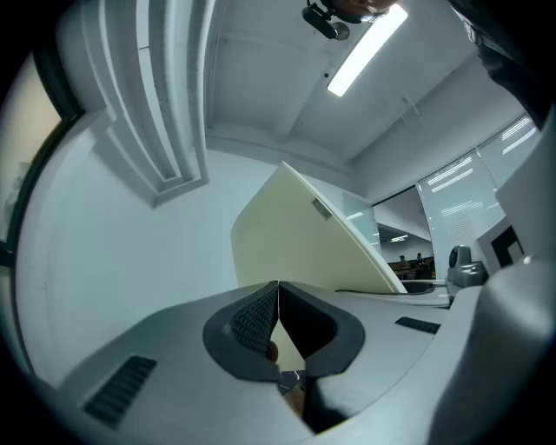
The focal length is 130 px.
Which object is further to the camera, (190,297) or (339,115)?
(339,115)

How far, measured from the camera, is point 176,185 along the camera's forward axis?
129.1cm

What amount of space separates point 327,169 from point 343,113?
114.0 centimetres

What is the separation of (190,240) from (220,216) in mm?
399

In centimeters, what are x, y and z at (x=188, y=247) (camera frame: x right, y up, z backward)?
(-91.3, -28.3, -115.7)

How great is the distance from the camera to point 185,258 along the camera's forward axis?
111.5cm

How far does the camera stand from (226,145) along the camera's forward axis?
6.142ft

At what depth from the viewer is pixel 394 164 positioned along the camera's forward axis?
6.439 feet

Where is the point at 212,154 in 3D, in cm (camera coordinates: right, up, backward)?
(-91.3, 89.6, -159.1)

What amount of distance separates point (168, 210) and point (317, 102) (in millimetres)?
2707

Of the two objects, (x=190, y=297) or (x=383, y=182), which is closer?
(x=190, y=297)

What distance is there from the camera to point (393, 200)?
3222mm

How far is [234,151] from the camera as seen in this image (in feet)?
6.186

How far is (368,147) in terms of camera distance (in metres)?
2.527

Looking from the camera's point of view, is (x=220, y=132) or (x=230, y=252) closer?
(x=230, y=252)

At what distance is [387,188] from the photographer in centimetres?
214.1

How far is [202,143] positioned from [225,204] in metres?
0.696

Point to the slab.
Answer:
[295, 244]
